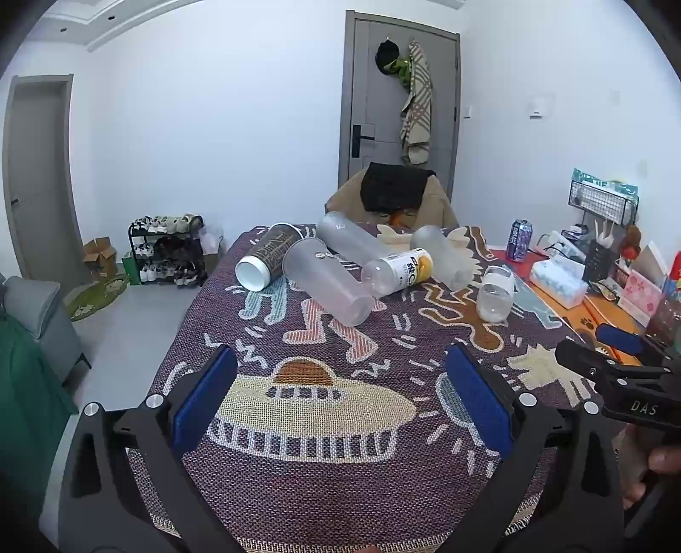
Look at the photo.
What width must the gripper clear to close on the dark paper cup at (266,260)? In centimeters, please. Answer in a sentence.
The real width of the dark paper cup at (266,260) is roughly 6.0 centimeters.
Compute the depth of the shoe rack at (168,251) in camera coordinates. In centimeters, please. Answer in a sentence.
The range from the camera to the shoe rack at (168,251) is 166.6 centimeters.
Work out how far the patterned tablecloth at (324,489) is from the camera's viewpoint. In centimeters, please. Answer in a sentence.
Measured from the camera, the patterned tablecloth at (324,489) is 16.4 centimeters away.
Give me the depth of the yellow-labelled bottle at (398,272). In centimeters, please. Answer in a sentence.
The estimated depth of the yellow-labelled bottle at (398,272) from the camera is 41.6 centimeters.
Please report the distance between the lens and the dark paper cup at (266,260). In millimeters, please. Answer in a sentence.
The camera sees the dark paper cup at (266,260) at a depth of 422 millimeters.
